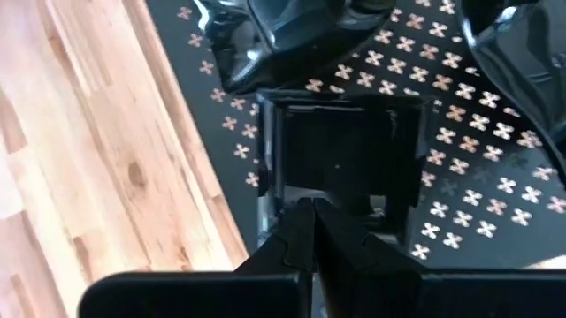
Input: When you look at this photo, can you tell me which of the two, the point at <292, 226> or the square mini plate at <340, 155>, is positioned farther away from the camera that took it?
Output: the square mini plate at <340, 155>
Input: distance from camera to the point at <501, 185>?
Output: 13.2 centimetres
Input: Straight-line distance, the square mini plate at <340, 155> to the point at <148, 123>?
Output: 27.3 centimetres
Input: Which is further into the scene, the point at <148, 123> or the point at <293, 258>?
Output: the point at <148, 123>
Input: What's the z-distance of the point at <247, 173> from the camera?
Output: 15.0 centimetres
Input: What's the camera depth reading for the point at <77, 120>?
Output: 33.7 centimetres
